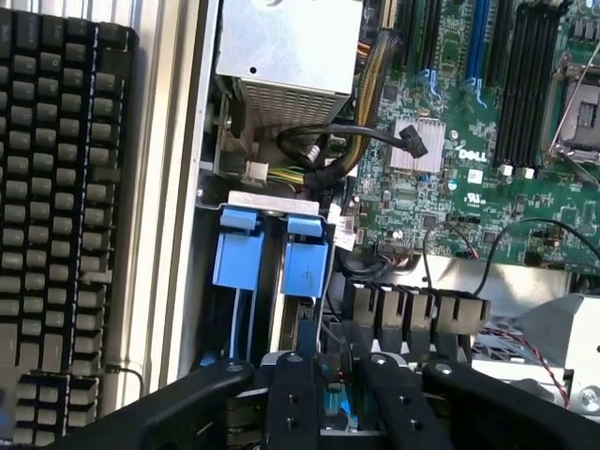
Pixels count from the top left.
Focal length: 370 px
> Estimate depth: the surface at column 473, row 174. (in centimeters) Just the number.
33.1
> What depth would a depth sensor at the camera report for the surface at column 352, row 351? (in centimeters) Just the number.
12.3
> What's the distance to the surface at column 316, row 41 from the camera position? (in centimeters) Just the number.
16.6
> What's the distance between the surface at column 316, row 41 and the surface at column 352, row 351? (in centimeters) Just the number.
13.3
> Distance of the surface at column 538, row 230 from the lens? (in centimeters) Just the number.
34.0
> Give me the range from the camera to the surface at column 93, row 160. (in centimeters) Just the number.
28.9
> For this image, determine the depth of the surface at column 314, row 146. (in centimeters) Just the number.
31.9
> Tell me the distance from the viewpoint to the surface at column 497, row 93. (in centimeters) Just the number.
32.5
